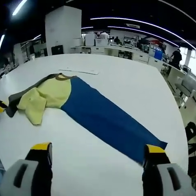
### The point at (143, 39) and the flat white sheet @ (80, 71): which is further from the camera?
The point at (143, 39)

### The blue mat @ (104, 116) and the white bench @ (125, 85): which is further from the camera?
The white bench

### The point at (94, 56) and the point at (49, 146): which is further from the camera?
The point at (94, 56)

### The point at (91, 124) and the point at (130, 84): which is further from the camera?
The point at (130, 84)

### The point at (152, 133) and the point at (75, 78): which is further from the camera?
The point at (75, 78)

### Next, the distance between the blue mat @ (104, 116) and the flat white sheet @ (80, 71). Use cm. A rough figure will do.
36 centimetres

